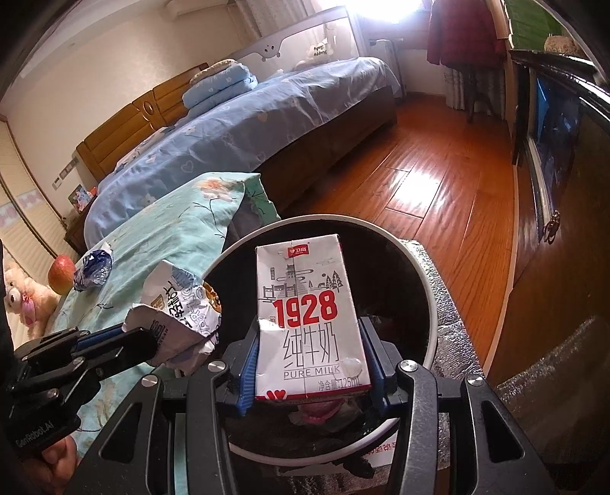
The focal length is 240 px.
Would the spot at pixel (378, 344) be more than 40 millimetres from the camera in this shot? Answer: Yes.
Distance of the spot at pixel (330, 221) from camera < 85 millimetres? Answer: No.
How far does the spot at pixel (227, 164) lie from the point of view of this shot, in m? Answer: 0.635 metres.
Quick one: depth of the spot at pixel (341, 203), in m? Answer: 0.946 metres.
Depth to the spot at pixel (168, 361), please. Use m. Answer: 0.109 metres.
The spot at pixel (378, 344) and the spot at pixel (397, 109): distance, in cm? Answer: 205.9 centimetres.
